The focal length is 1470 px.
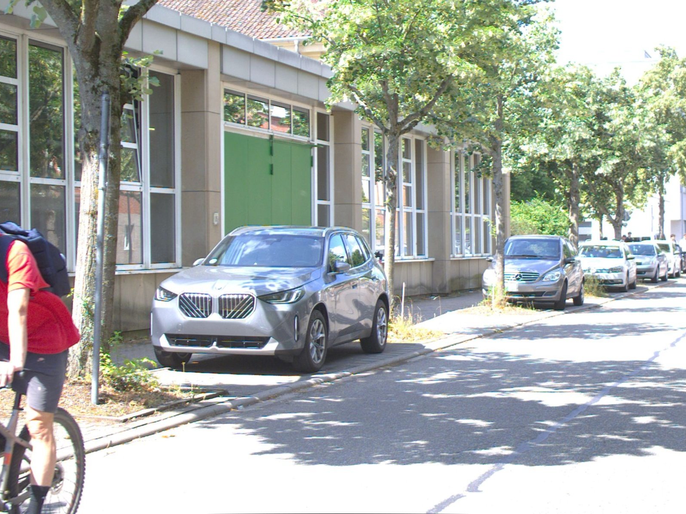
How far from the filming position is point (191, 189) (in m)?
23.1

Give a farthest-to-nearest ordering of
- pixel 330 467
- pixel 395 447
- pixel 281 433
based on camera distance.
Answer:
pixel 281 433 → pixel 395 447 → pixel 330 467

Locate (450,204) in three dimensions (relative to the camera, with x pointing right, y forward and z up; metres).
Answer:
(2.74, 37.54, 1.32)

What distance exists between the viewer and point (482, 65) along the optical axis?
20868 millimetres

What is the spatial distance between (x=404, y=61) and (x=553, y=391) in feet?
26.0

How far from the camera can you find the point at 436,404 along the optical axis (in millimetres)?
13764

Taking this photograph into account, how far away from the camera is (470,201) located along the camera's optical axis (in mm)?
41386

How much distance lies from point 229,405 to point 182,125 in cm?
1048

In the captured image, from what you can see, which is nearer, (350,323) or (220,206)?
(350,323)

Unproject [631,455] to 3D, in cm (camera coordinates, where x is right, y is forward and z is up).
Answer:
(203, 1037, -139)

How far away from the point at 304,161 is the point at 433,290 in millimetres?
9396

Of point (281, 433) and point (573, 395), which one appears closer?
point (281, 433)

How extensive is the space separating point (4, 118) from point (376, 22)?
5.68 m

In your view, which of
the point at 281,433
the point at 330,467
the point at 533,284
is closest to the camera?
the point at 330,467

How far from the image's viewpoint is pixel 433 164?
3756 cm

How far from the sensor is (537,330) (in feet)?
80.7

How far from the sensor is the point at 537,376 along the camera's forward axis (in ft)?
53.6

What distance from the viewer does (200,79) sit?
23.0m

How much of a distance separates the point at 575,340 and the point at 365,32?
5597mm

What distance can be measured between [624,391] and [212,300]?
455cm

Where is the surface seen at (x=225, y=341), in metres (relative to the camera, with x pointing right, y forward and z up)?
(-1.29, 16.10, -0.92)

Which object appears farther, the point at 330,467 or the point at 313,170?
the point at 313,170

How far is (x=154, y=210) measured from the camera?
71.7 feet
